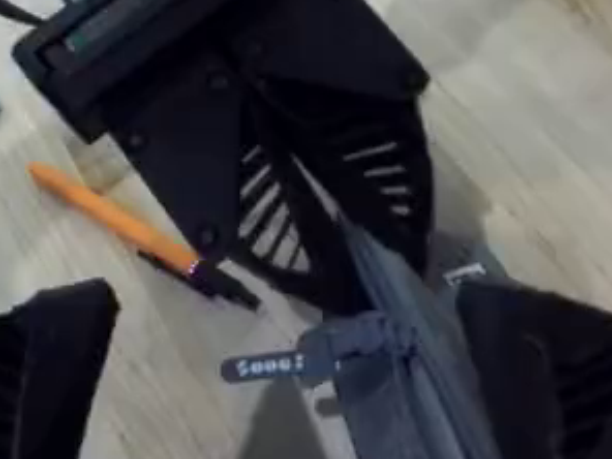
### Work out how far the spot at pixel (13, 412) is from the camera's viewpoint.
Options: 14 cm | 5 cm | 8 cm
14 cm

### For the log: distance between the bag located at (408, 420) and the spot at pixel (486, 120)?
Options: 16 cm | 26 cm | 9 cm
16 cm

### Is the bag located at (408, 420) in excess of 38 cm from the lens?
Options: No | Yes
No

